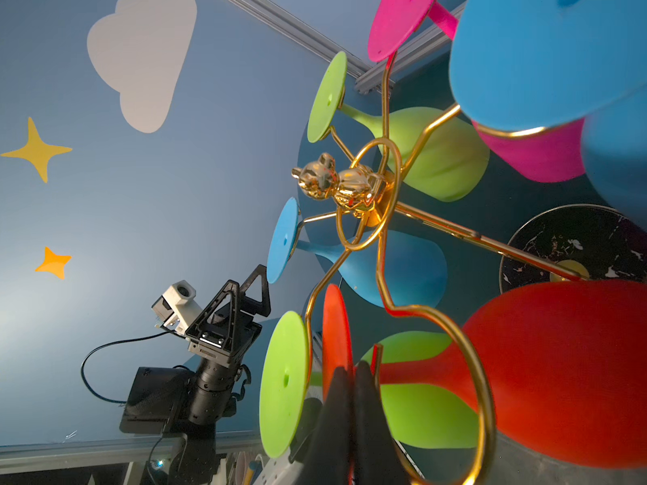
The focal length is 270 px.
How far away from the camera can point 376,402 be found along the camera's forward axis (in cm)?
7.6

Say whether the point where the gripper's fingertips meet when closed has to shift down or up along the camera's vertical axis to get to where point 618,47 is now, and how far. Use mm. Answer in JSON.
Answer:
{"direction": "up", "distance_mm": 83}

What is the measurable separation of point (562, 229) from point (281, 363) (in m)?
0.33

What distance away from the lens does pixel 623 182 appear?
0.11 m

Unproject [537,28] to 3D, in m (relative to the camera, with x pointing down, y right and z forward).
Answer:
(-0.057, 0.062, 0.069)

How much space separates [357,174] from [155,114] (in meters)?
0.65

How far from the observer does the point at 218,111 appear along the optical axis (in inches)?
25.93

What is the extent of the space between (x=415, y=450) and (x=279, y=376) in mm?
382

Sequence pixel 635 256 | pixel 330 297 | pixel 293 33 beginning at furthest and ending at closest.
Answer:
1. pixel 293 33
2. pixel 635 256
3. pixel 330 297

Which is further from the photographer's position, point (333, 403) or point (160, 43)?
point (160, 43)

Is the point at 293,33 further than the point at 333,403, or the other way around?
the point at 293,33

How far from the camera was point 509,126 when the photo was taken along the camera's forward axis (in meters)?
0.07

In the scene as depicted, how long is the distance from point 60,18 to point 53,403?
73.7 centimetres

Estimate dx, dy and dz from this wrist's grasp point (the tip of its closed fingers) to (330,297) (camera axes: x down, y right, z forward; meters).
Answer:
(-0.020, -0.003, 0.033)

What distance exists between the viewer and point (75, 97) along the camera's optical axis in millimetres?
569

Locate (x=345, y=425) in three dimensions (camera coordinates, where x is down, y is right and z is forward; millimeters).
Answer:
(42, 6, 70)

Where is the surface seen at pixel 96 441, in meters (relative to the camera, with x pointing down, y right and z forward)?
(0.424, -0.514, 0.709)

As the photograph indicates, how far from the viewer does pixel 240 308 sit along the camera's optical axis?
399 millimetres

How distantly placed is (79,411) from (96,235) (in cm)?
37.3

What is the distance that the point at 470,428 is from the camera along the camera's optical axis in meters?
0.20

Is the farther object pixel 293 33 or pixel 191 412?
pixel 293 33

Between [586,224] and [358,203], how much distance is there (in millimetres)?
289

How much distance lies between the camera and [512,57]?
75mm

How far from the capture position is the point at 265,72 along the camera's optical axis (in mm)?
677

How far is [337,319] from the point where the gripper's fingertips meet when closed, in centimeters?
2.2

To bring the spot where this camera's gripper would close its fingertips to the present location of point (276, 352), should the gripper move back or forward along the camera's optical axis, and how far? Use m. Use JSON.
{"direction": "forward", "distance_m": 0.109}

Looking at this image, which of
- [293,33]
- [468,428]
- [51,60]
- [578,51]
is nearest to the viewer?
[578,51]
